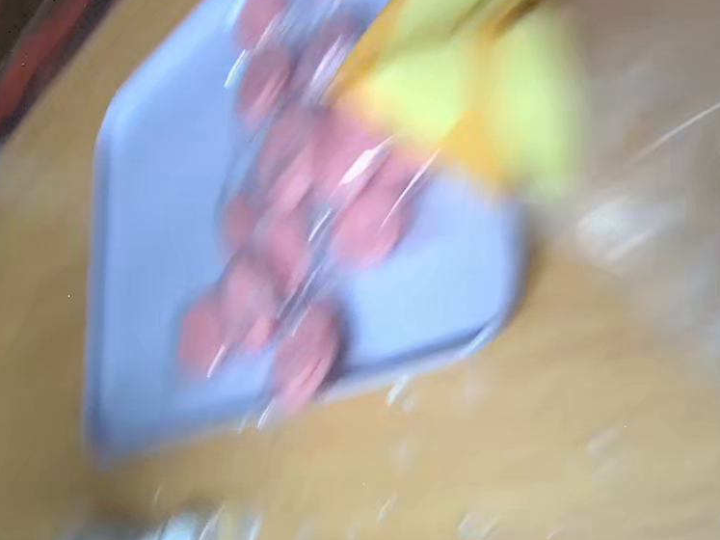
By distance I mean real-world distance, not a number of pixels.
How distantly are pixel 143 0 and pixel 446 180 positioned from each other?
0.42 m

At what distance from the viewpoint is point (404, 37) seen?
0.22 metres

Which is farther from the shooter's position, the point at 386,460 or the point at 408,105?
the point at 386,460

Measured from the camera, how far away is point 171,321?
44.2 centimetres

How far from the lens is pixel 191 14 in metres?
0.51

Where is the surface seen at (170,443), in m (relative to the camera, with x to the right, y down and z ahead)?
(-0.120, 0.102, 0.420)

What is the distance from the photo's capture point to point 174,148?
1.562 feet

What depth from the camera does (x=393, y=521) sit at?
10.94 inches

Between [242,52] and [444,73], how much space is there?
0.25 m

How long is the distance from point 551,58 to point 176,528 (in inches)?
12.34

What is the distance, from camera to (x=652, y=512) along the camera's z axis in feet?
0.66

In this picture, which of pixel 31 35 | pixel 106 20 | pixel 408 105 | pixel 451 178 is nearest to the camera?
pixel 408 105

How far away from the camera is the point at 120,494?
0.47 m

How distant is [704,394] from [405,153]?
148mm

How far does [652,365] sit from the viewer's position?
20.7cm

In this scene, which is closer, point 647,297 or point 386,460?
point 647,297

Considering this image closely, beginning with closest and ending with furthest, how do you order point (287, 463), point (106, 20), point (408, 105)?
point (408, 105)
point (287, 463)
point (106, 20)

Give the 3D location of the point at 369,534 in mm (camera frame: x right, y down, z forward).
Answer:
(5, 108, 287)

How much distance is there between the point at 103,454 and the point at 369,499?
272 millimetres

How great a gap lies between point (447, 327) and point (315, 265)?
8.5cm

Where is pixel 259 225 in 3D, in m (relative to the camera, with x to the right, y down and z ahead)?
(-0.053, -0.023, 0.349)

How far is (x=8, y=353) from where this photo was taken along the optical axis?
2.263ft

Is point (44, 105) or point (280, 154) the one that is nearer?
point (280, 154)
